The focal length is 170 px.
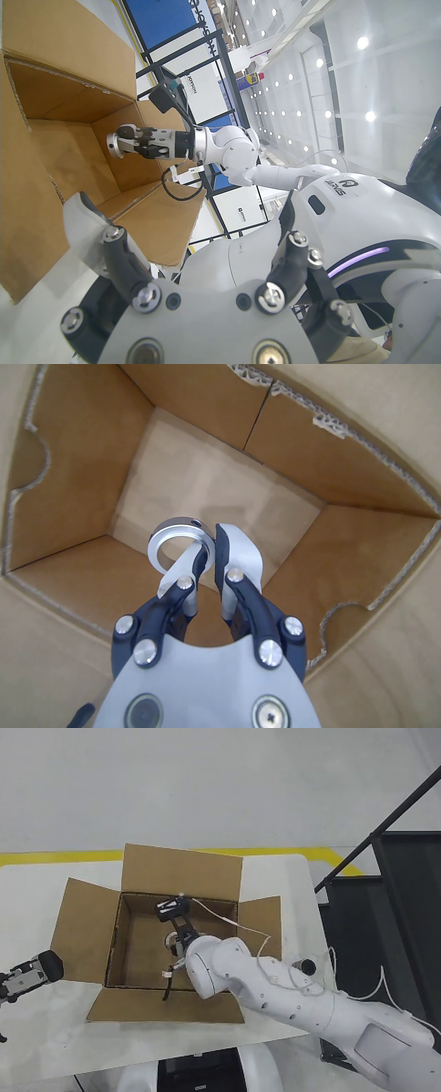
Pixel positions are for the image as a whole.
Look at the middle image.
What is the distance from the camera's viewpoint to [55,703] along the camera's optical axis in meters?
0.11

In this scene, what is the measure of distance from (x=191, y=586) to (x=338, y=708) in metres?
0.17

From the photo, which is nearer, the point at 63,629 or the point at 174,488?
the point at 63,629

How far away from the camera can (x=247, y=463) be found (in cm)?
23.5

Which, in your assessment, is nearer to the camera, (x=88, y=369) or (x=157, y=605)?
(x=157, y=605)

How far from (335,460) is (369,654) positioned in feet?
0.51

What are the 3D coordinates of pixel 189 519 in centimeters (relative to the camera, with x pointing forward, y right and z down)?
(12.0, -1.7, -1.4)

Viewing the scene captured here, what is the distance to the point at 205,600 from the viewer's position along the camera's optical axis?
0.26m

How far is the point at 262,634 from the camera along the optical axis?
0.200 feet

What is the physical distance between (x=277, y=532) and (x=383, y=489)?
0.491 ft

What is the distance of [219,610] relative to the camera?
0.834ft

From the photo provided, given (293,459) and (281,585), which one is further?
(281,585)

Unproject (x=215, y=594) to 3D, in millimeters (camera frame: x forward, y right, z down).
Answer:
(286, 4, 97)

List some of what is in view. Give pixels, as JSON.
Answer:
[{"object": "silver metal ring", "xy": [173, 524]}]

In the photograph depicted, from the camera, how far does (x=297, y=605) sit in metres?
0.19

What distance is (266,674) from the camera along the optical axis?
0.05 m

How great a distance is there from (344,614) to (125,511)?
1.031 feet

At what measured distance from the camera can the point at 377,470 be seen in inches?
3.92
